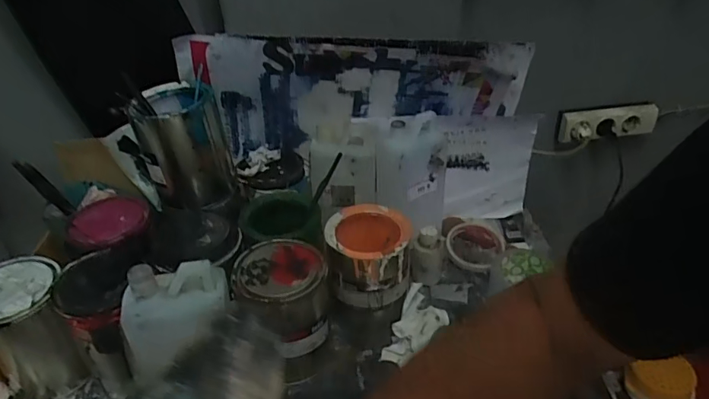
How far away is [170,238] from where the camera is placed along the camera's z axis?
1.970ft

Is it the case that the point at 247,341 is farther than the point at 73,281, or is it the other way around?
the point at 73,281

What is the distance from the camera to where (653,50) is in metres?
0.864

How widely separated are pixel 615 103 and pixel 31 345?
1022 millimetres

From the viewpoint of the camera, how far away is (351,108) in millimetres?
749

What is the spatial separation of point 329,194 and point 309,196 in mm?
32

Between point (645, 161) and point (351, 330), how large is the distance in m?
0.646

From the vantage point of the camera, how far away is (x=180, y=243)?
23.49 inches

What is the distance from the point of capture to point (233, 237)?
632mm

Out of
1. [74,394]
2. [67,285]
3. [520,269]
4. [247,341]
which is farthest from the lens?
[520,269]

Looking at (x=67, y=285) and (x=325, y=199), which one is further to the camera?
(x=325, y=199)

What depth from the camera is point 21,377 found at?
23.29 inches

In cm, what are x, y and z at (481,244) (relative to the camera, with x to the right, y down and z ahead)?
(21.1, 7.5, 81.8)

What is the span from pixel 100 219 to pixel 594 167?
811mm

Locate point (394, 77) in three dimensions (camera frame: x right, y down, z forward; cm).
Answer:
(5.7, -17.3, 70.1)

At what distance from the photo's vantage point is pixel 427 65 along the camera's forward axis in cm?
68.0

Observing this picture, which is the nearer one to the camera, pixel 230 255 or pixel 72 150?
pixel 230 255

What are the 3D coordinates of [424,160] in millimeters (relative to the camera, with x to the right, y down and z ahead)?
(103, -57, 722)

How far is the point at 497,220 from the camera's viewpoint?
34.15 inches

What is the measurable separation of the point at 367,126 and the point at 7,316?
1.648 ft

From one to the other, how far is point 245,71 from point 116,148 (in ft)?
0.856

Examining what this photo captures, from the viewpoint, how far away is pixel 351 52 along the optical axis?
0.662m

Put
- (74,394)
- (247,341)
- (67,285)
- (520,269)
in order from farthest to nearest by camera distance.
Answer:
1. (520,269)
2. (74,394)
3. (67,285)
4. (247,341)
